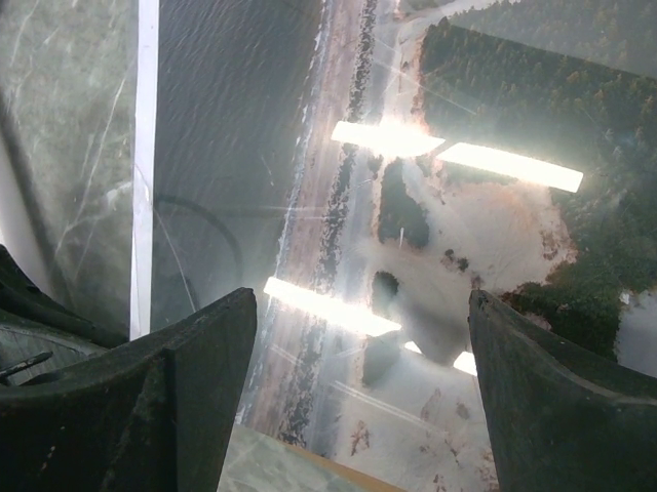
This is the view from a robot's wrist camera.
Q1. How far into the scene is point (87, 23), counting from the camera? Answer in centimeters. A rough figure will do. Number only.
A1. 30

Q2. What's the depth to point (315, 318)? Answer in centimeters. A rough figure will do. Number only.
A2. 19

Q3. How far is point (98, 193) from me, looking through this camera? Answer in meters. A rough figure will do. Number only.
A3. 0.31

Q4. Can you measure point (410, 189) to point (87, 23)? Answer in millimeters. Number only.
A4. 256

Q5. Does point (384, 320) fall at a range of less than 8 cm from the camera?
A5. no

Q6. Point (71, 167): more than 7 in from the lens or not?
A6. yes

